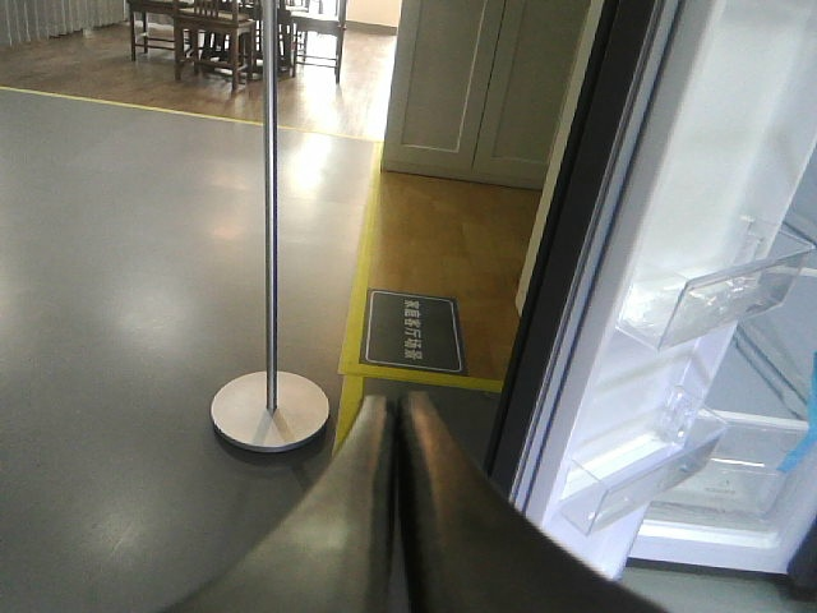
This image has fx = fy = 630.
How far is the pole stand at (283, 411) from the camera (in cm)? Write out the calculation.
True size: about 27.1 cm
Opposite edges: (211, 411), (328, 411)
Apparent size = 328 - 211 = 117 px
Distance = focal length * true size / apparent size = 630 * 27.1 / 117 = 145.9 cm
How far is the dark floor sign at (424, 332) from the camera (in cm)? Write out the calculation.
True size: about 30.0 cm
Opposite edges: (365, 325), (460, 337)
Apparent size = sqrt((460 - 365)^2 + (337 - 325)^2) = 96 px
Distance = focal length * true size / apparent size = 630 * 30.0 / 96 = 196.9 cm
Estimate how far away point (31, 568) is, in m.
1.10
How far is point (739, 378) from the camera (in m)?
1.13
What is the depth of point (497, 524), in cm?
7.4
